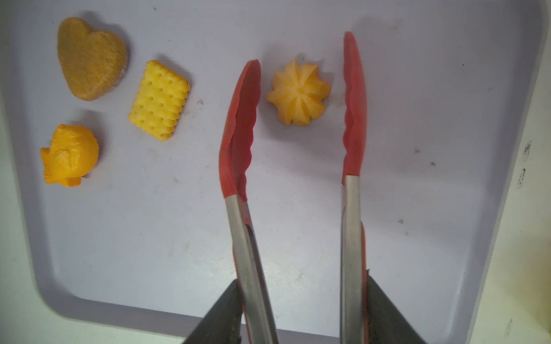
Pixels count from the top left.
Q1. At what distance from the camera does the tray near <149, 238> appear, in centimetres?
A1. That's 17.7 cm.

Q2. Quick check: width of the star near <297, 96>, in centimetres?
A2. Something like 3.7 cm.

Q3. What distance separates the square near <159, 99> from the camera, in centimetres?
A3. I'd estimate 14.8 cm.

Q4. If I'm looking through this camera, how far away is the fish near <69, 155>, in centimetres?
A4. The camera is 14.7 cm from the fish near <69, 155>.

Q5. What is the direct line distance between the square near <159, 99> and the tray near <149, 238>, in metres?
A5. My estimate is 0.116 m.

